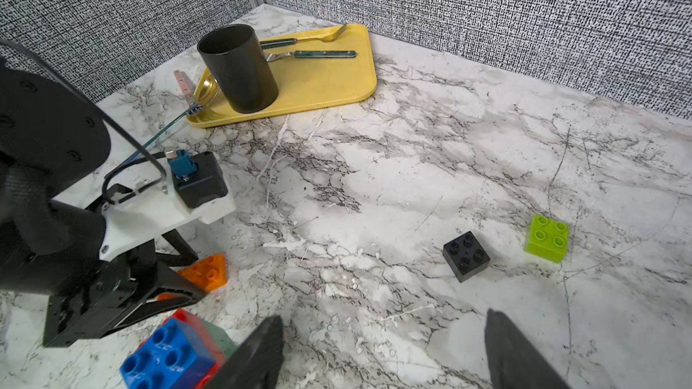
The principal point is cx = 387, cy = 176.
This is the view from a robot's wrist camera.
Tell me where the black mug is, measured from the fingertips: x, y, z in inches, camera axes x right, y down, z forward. (-8.1, -7.8, 11.9)
